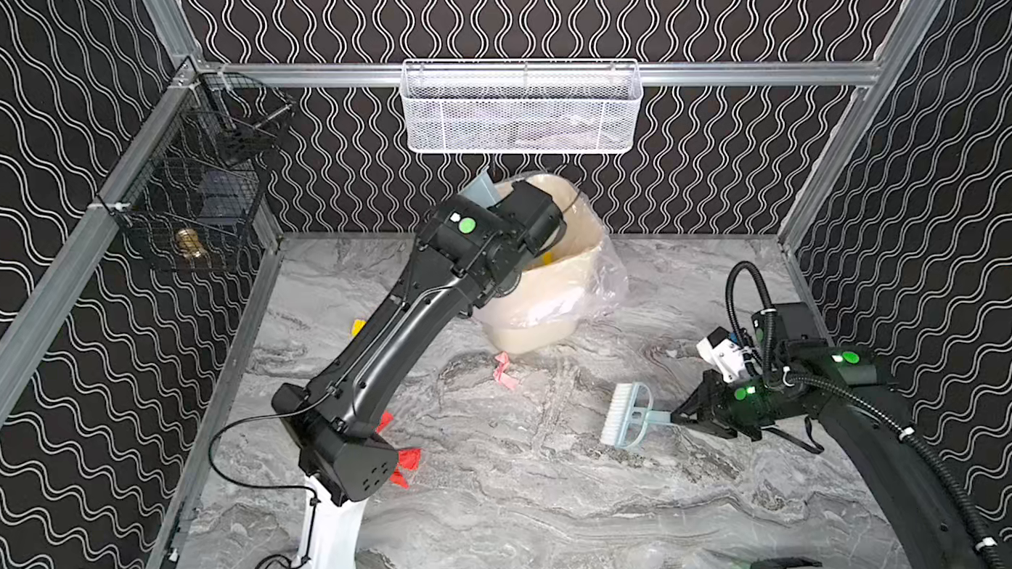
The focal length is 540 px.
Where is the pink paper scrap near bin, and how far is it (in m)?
(507, 380), 0.985 m
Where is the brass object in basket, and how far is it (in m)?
(189, 243), 0.834 m
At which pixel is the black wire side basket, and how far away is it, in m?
(195, 198), 0.943 m
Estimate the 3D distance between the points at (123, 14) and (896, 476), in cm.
109.9
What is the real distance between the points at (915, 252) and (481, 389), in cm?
75.2
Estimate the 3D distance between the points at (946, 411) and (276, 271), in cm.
123.2
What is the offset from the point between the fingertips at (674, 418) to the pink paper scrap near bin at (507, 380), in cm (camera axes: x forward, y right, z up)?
21.4, -23.6, 2.0
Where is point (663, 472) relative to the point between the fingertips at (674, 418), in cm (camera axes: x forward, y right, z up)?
12.5, 2.2, -11.8
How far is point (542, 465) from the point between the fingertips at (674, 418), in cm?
24.5
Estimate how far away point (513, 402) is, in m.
0.976
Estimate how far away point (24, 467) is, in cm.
61.8
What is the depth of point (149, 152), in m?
0.793
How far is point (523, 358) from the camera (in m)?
1.020
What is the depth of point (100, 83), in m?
0.735
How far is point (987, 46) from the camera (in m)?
0.751
